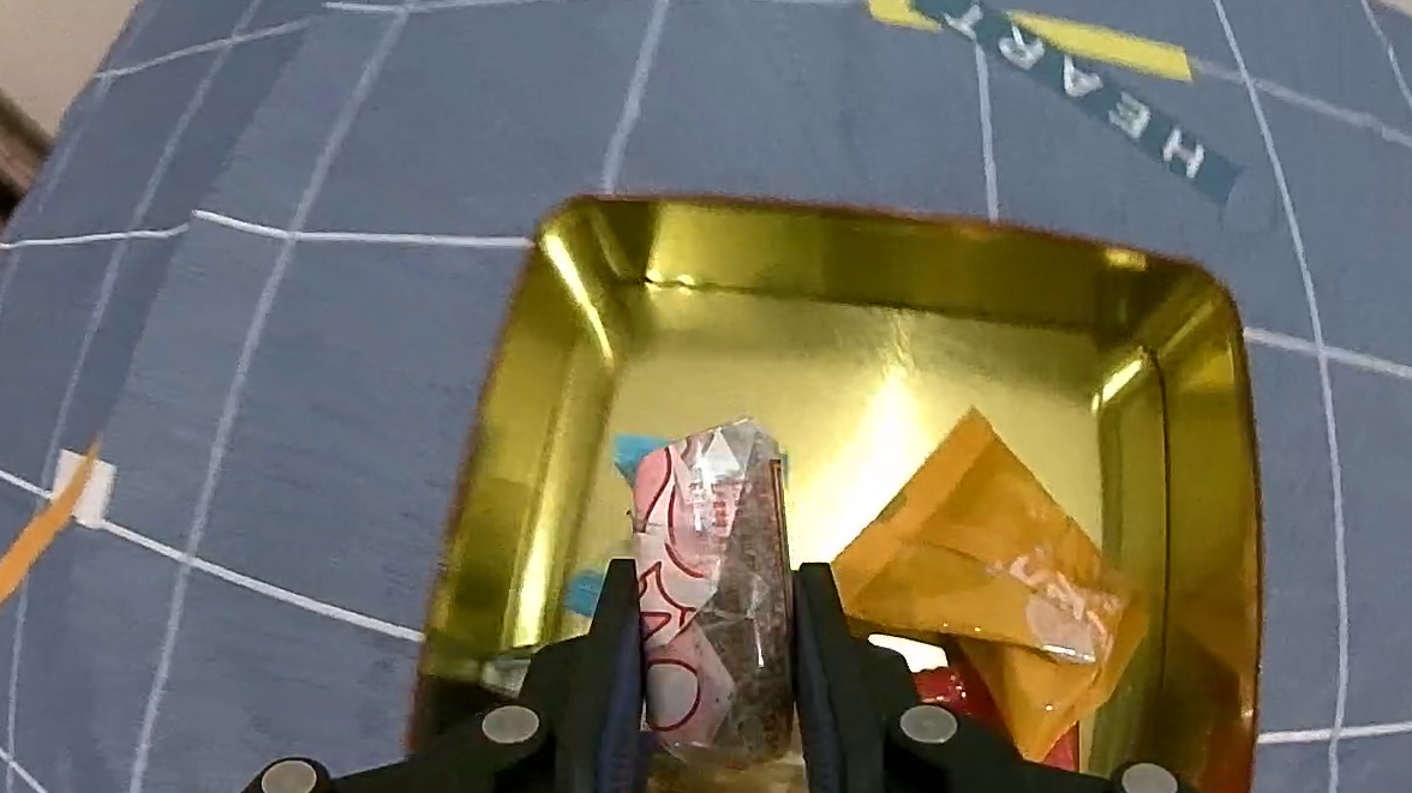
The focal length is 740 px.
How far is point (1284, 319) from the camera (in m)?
0.195
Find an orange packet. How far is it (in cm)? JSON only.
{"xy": [968, 552], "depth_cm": 15.4}
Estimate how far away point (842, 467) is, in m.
0.193
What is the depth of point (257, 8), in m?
0.306
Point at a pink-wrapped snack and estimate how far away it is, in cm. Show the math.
Position in the image: (709, 498)
Endpoints: (639, 599), (788, 587)
Apparent size = √((788 − 639)² + (599 − 587)²) = 149 px
Physical size ≈ 2.2 cm
Depth = focal length × physical size ÷ apparent size = 740 × 2.2 ÷ 149 = 10.9 cm
